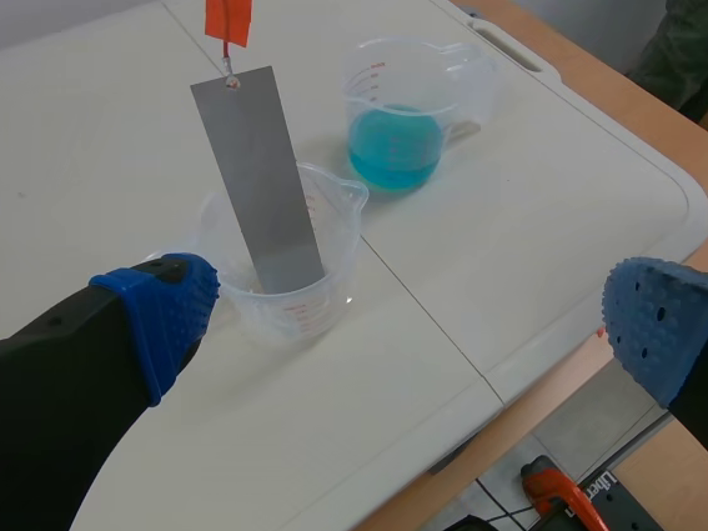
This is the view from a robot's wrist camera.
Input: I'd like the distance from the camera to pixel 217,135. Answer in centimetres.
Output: Looking through the camera, pixel 217,135 is about 26.8 cm away.
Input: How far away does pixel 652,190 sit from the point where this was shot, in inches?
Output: Pixel 652,190 is at a depth of 15.4 in.
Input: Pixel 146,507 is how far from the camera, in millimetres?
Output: The range from the camera to pixel 146,507 is 270 mm.
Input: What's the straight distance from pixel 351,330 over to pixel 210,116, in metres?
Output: The distance separating pixel 351,330 and pixel 210,116 is roughly 0.158 m.
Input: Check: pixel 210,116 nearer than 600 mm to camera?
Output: yep
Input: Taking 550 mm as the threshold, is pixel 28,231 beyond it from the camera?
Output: nope
